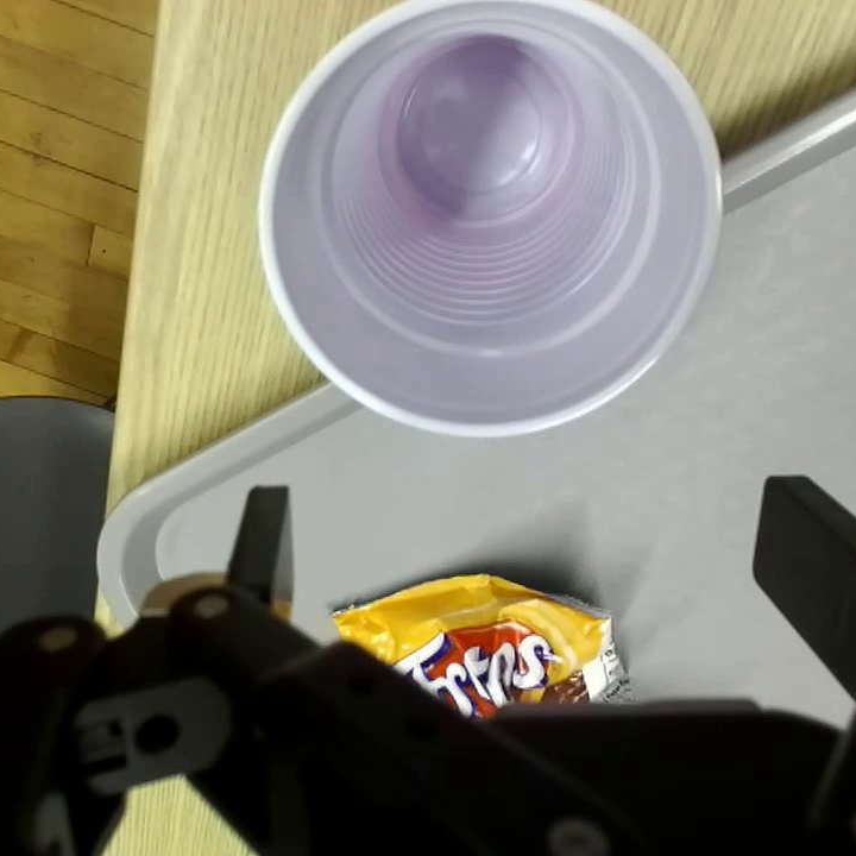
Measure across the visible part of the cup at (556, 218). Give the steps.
Actual size ≈ 9.2 cm
Endpoints: (259, 218), (719, 218)
Size in pixels = 719 − 259 = 460 px
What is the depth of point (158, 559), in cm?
37.4
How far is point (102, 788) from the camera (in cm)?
10.5
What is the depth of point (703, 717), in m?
0.091
